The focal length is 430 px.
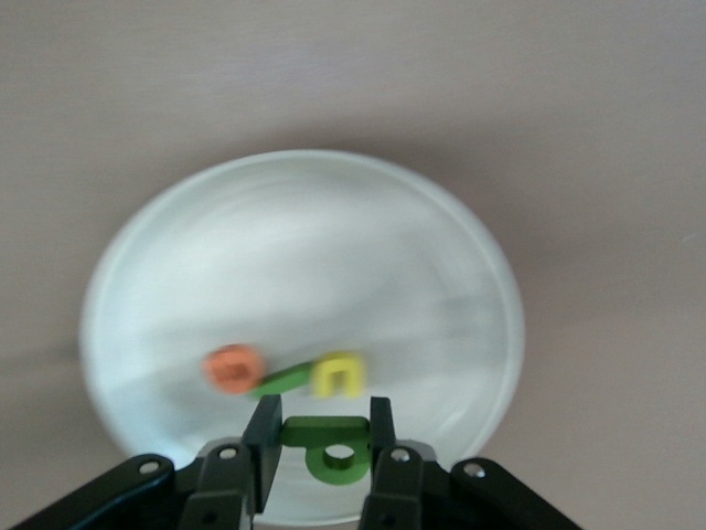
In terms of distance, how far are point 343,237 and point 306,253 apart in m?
0.019

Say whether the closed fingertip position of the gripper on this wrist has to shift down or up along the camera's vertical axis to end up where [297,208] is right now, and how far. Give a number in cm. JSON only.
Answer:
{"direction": "up", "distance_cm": 8.7}

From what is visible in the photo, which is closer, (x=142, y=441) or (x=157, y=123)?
(x=157, y=123)

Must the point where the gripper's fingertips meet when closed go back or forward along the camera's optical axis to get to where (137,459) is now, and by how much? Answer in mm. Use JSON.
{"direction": "back", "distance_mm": 53}

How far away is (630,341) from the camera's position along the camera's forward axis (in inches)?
9.26

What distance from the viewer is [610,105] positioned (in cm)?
19.2

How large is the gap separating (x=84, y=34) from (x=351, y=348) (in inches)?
7.15

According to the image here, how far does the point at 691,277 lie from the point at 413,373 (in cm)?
15.6

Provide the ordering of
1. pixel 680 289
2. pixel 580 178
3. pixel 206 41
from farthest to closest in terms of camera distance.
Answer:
pixel 680 289 → pixel 580 178 → pixel 206 41

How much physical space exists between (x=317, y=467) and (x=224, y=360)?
0.281 feet

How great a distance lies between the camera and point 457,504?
4.11 inches

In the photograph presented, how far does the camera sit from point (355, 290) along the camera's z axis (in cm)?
21.3

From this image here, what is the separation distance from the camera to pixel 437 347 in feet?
0.736

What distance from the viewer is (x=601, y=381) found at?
0.797 ft

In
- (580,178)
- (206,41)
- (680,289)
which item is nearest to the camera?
(206,41)

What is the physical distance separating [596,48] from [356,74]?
105mm

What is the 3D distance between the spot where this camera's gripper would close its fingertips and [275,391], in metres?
0.066

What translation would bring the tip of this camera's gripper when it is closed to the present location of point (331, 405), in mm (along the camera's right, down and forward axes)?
(-3, 17, 71)

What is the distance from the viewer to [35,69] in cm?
17.5

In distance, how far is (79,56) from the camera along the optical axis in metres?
0.174

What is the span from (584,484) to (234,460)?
0.822ft

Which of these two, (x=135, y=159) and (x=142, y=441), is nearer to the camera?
(x=135, y=159)

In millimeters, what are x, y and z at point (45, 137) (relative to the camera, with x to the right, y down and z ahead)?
(-135, -56, 184)

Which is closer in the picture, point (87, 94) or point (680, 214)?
point (87, 94)

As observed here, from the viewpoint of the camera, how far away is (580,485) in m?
0.269

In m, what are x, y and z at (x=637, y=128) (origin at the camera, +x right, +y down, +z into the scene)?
(0.131, -0.064, 0.196)

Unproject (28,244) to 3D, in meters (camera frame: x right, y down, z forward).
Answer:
(-0.154, -0.010, 0.199)
